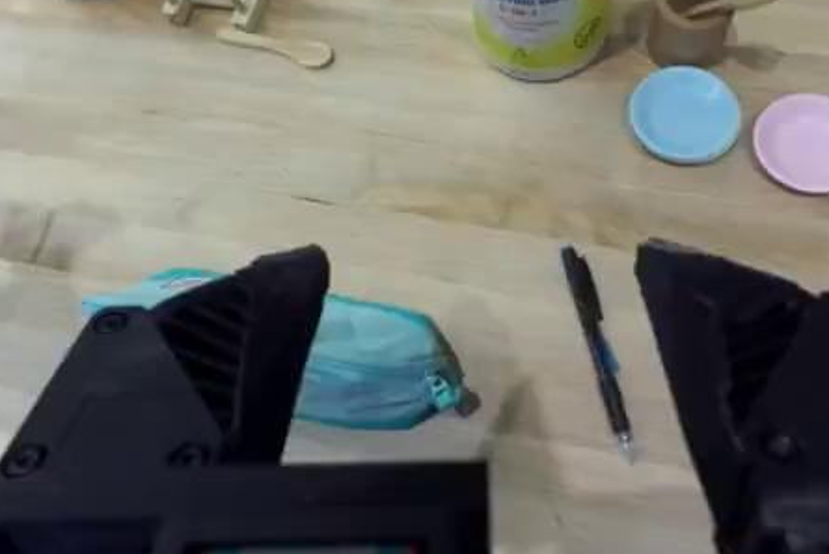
Input: I need to know which is nearer the camera, the bag or the round blue dish at (682, 107).
Output: bag
Input: Is the round blue dish at (682, 107)'s width under 3 cm? True or false?
Output: false
